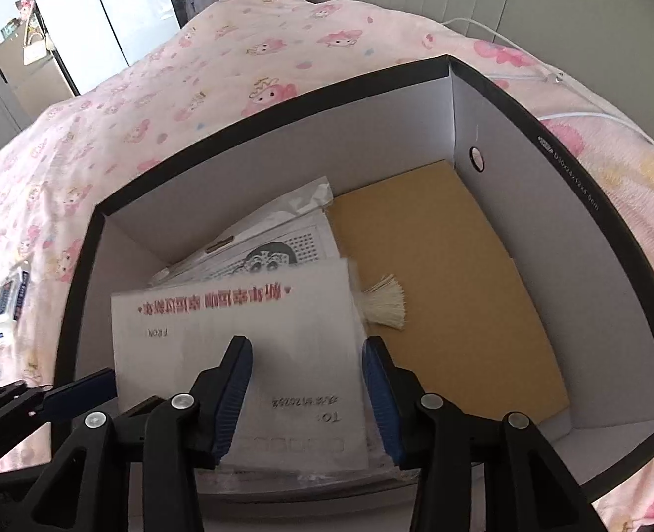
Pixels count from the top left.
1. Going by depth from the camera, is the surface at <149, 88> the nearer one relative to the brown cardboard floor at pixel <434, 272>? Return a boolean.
False
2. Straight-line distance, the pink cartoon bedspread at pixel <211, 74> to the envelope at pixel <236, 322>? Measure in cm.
56.5
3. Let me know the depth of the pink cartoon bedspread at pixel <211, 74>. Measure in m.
0.486
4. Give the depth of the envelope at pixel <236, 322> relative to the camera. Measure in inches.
5.3
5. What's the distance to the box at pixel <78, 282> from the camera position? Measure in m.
0.161
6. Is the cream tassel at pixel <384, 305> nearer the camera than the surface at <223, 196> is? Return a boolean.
True
